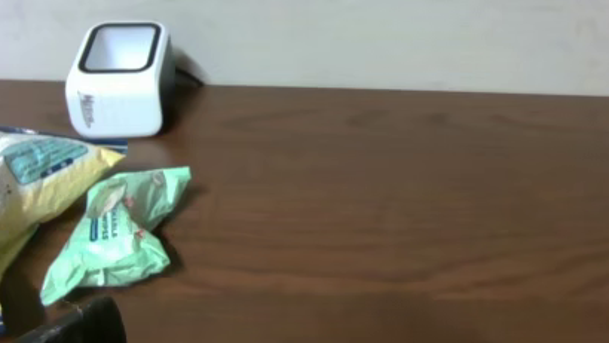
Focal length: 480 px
1. From the camera, how far is the surface at x=257, y=290?
The camera is 32.7 centimeters from the surface at x=257, y=290.
2. Along the viewing direction, how far away is the surface at x=386, y=85?
That's 60.2 centimeters.
3. Find the distance between the surface at x=379, y=156 and the camera.
Close to 46.5 centimeters.
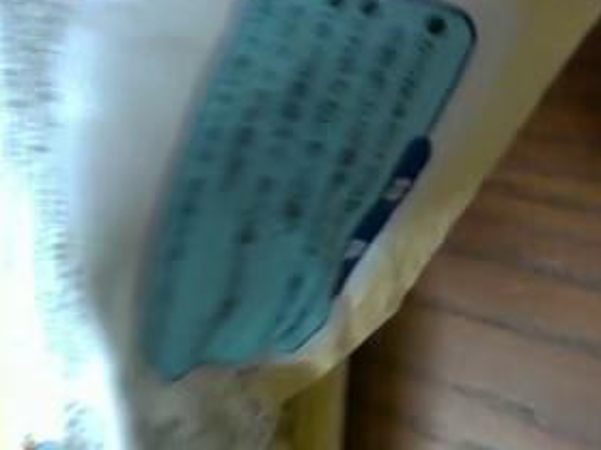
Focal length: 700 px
4. From the camera, how far is the surface at x=410, y=298?
The camera is 15.2 centimeters from the surface at x=410, y=298.
5. Along the viewing direction, how far away is the surface at x=580, y=324?
That's 13.9 centimeters.
6. Find the distance between the surface at x=483, y=442 and the camera.
Close to 14.8 centimeters.
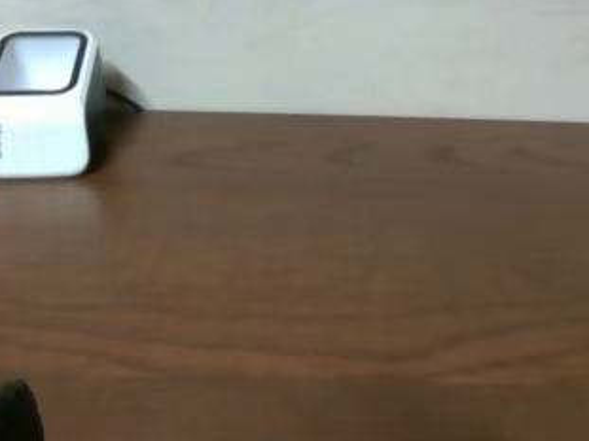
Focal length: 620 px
7. From the camera, how far is the surface at x=237, y=88?
The camera is 60.3 centimeters from the surface at x=237, y=88.
8. Along the viewing direction, how far away is the surface at x=16, y=402?
That's 9.2 centimeters.
9. Find the distance between the surface at x=338, y=430 and the camera.
Close to 29.0 centimeters.
